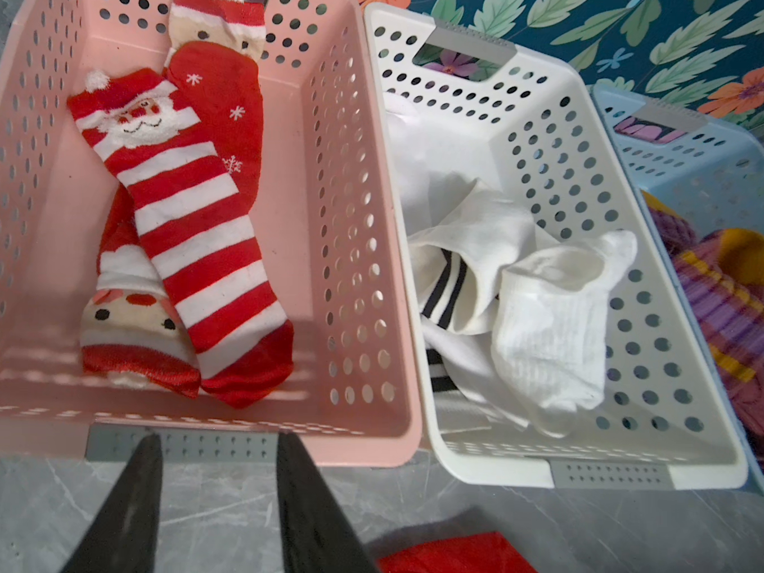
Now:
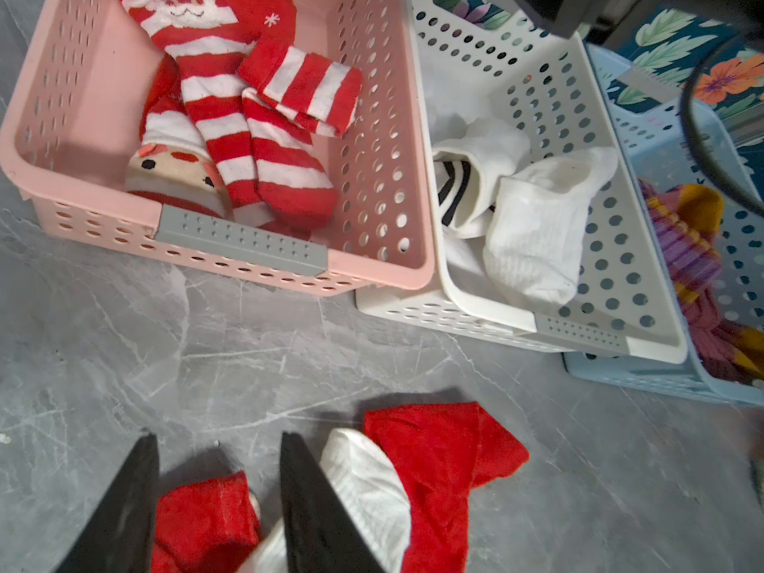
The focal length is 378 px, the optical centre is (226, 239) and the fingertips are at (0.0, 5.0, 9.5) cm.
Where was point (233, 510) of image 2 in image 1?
out of view
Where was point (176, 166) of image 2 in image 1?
[132, 313]
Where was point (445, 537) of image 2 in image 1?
out of view
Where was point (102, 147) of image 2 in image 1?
[58, 291]
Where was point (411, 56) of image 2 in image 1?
[383, 149]
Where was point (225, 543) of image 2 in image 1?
out of view
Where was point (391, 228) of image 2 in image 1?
[374, 365]
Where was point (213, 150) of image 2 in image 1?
[171, 289]
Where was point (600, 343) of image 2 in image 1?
[635, 484]
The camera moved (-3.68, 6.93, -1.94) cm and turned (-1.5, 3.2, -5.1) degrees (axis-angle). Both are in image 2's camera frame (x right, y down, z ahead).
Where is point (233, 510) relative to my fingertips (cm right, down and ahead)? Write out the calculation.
Same point in image 1: out of view, so can't triangulate
Depth by eye ~ 19.4 cm
Right of the camera ~ 0.4 cm
Down from the camera ~ 13.1 cm
From the fingertips = (right, down, depth) - fingertips = (0.4, 13.1, 19.4) - (0.0, 5.0, 9.5) = (0.4, 8.1, 9.9) cm
If I closed now, would that point be between the fingertips? no
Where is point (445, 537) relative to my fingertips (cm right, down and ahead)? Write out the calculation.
Same point in image 1: out of view, so can't triangulate
Depth by eye ~ 22.7 cm
Right of the camera ~ 13.3 cm
Down from the camera ~ 16.8 cm
From the fingertips = (right, down, depth) - fingertips = (13.3, 16.8, 22.7) - (0.0, 5.0, 9.5) = (13.3, 11.8, 13.2) cm
If I closed now, would that point be between the fingertips? no
